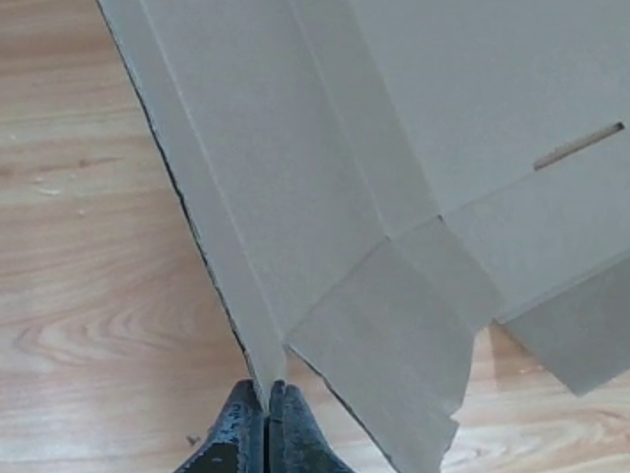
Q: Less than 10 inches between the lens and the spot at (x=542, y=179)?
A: no
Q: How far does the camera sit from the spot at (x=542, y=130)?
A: 16.5 inches
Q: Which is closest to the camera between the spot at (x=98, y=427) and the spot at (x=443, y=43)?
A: the spot at (x=98, y=427)
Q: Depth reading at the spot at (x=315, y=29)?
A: 14.9 inches
